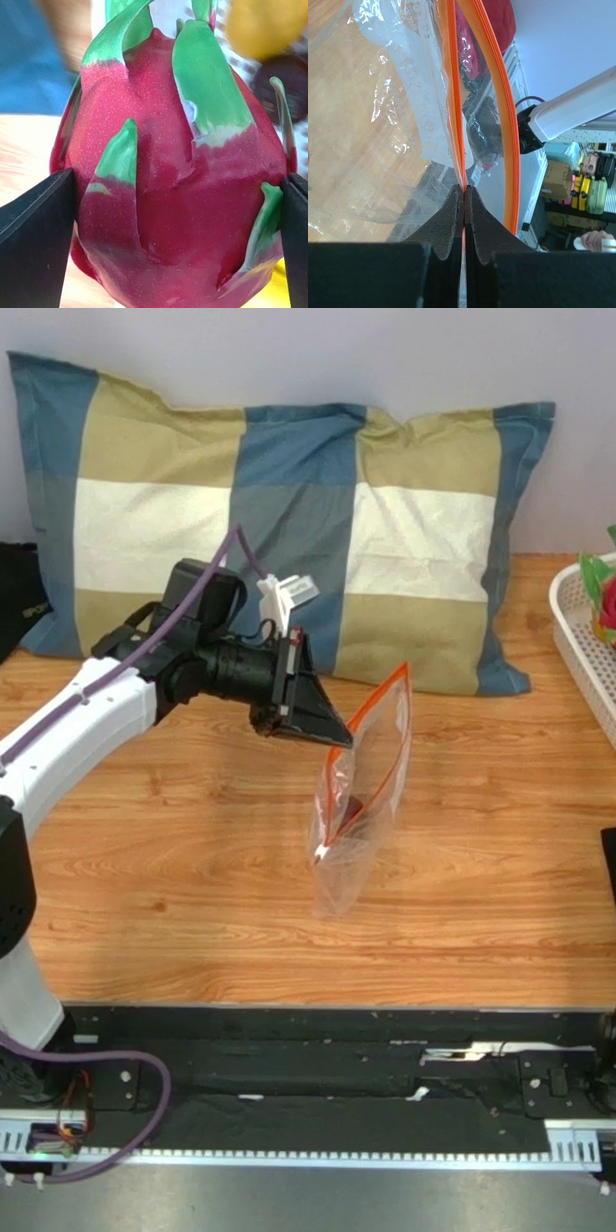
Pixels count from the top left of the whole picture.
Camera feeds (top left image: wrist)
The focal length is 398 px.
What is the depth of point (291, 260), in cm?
12.2
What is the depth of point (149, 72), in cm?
12.7
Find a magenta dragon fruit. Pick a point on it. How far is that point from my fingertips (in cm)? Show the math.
Where the fingertips would meet: pixel (172, 181), depth: about 14.9 cm
Magenta dragon fruit: pixel (178, 183), depth: about 11.7 cm
Forward = object depth - fingertip depth = 11.7 - 14.9 = -3.2 cm
Right of the fingertips: about 0.2 cm
Down from the fingertips: about -0.3 cm
Distance = sqrt(forward^2 + right^2 + down^2) = sqrt((-3.2)^2 + 0.2^2 + (-0.3)^2) = 3.2 cm
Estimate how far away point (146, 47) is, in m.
0.13
